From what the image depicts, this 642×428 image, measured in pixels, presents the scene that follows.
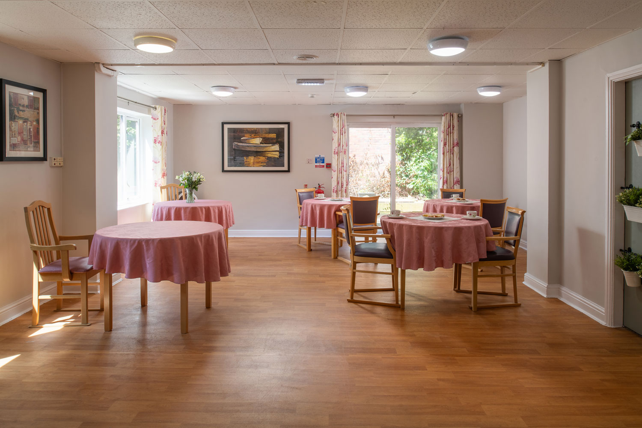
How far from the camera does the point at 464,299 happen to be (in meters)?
4.66

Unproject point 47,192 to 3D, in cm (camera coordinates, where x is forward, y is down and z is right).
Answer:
(465, -22, -285)

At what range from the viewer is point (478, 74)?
18.5 ft

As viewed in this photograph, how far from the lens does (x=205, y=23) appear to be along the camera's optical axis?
3535 mm

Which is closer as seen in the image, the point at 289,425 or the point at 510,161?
the point at 289,425

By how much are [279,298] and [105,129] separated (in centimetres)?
277

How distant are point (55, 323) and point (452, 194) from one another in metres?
6.17

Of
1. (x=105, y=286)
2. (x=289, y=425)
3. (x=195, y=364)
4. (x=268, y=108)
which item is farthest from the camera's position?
(x=268, y=108)

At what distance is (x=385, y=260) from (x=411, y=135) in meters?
4.96

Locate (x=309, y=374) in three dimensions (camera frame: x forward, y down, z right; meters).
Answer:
(2.92, 1.05, -0.07)

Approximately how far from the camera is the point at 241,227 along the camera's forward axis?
8.84m

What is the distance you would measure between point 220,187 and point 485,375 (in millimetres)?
6780

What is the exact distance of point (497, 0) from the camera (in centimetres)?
306

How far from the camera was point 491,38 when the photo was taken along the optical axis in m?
3.96

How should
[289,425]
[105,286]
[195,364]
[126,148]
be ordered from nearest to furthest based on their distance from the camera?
[289,425] → [195,364] → [105,286] → [126,148]

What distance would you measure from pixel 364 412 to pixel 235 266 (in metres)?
4.03

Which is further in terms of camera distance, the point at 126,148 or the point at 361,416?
the point at 126,148

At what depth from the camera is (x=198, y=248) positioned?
3549 mm

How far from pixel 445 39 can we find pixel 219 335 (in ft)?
10.4

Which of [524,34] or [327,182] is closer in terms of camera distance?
[524,34]

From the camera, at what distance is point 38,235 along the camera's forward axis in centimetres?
388

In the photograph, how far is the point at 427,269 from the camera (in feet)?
13.5

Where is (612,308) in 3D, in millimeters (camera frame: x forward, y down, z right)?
(3854, 817, 2515)
